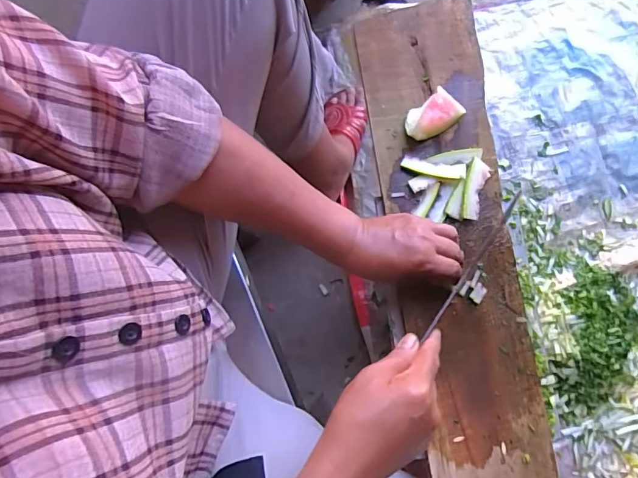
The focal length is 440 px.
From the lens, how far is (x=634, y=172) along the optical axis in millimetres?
696

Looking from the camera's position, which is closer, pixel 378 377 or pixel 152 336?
pixel 152 336

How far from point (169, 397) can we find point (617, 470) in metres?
0.694

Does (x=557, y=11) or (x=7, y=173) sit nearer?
(x=7, y=173)

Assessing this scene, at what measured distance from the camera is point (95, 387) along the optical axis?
0.253 m

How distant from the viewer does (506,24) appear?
30.32 inches

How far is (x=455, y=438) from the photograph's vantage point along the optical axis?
478 mm

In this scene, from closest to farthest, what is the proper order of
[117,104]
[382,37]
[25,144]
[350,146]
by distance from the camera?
[25,144] < [117,104] < [382,37] < [350,146]

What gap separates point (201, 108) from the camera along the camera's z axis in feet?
1.083

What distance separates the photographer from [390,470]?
34.6cm

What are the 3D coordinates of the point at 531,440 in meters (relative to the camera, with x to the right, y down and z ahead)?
(0.236, 0.222, 0.467)

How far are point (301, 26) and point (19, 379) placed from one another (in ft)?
1.171

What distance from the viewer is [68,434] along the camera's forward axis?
0.741 ft

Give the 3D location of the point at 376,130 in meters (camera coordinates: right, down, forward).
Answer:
(0.075, -0.138, 0.539)

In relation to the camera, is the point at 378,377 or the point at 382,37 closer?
the point at 378,377

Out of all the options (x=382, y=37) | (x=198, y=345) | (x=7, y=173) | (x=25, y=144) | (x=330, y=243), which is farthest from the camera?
(x=382, y=37)

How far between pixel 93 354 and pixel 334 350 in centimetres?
49.6

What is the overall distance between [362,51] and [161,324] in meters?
0.438

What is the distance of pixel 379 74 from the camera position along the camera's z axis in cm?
55.3

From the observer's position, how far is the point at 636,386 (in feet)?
2.086

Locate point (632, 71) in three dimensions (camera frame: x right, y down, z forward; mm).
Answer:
(575, -307, 723)

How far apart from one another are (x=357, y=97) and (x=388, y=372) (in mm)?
528

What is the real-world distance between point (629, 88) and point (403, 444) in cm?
75.6
